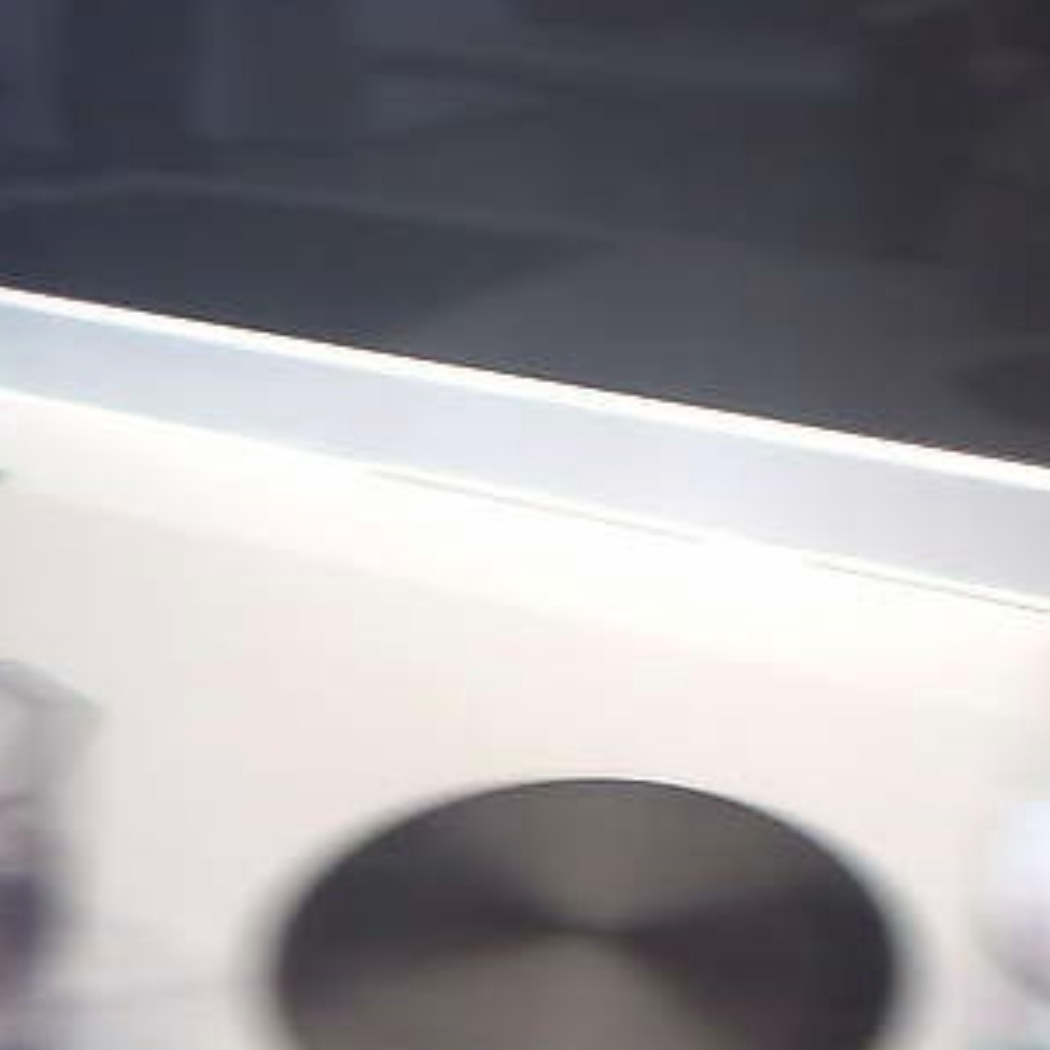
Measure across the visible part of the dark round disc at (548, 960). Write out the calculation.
Physical size ≈ 15.3 cm
Edge pixels: (297, 917), (883, 1019)
Apparent size = √((883 - 297)² + (1019 - 917)²) = 595 px
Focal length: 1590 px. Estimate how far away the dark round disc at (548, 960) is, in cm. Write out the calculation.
Distance = focal length × physical size / apparent size = 1590 × 15.3 / 595 = 40.9 cm
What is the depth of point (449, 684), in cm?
56.0
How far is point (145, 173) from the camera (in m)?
0.799
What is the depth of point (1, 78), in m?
0.815
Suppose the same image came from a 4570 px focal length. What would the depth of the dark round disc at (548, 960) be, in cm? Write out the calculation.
Distance = focal length × physical size / apparent size = 4570 × 15.3 / 595 = 117.5 cm
